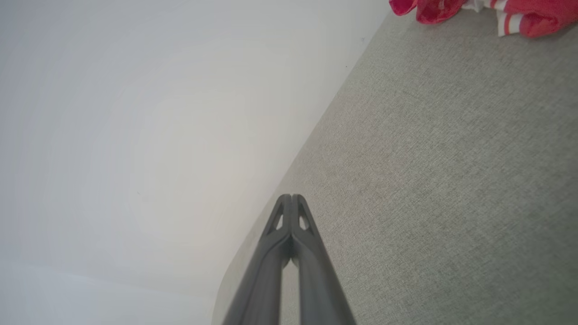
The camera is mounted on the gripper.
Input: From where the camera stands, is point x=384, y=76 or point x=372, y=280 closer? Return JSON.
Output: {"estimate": "point x=372, y=280"}
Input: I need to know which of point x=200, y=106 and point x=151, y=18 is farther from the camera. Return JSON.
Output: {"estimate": "point x=200, y=106"}
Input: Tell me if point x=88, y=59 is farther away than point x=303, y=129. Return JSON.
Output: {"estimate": false}
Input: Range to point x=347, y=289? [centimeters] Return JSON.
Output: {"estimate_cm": 19.3}
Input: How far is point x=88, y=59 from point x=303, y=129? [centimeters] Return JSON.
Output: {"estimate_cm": 47.5}
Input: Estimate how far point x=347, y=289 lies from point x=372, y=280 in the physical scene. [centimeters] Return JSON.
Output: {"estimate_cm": 2.9}
